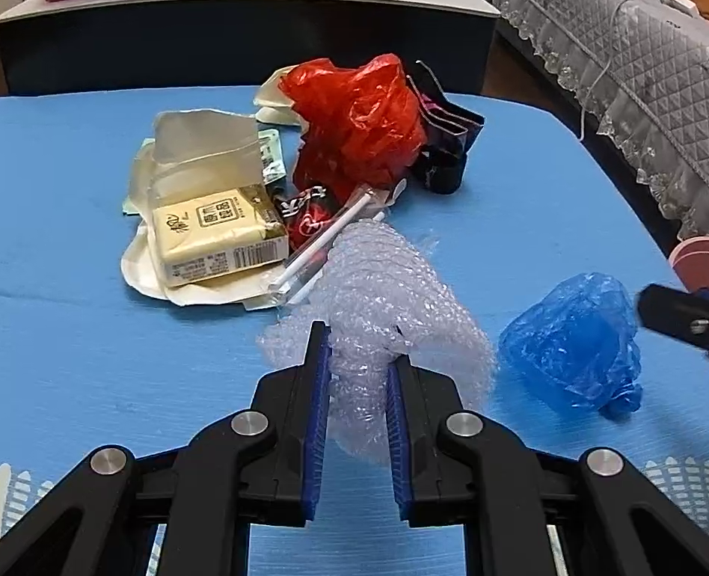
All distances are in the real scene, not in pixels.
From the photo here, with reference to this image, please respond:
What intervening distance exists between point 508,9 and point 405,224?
155.2cm

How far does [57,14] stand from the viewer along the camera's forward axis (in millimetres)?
360

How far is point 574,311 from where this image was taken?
0.21m

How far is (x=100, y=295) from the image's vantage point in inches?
9.70

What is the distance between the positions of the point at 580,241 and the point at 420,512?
30.6cm

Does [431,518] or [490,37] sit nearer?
[431,518]

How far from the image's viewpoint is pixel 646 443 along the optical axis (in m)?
0.21

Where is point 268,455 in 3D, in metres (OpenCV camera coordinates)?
(-0.015, 0.030, 0.076)

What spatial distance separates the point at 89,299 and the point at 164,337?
59 millimetres

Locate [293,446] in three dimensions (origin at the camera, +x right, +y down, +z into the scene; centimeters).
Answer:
(-1.1, 2.8, 7.7)

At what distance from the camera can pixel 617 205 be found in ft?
1.17

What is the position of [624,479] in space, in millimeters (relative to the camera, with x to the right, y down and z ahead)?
(44, 34, 63)

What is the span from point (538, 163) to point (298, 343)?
0.34 meters

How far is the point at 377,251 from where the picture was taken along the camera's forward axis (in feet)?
0.49

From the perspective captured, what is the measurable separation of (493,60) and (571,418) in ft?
5.18

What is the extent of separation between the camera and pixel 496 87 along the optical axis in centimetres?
129.8

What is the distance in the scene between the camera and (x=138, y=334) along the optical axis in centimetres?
23.3

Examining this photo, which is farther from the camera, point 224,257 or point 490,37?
point 490,37

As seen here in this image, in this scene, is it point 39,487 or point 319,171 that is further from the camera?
point 319,171

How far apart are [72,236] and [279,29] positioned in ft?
0.95

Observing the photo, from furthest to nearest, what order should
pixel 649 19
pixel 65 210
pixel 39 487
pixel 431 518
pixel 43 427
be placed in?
pixel 649 19 → pixel 65 210 → pixel 43 427 → pixel 39 487 → pixel 431 518

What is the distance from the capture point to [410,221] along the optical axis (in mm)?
318

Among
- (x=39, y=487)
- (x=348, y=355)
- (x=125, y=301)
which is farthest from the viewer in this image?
(x=125, y=301)
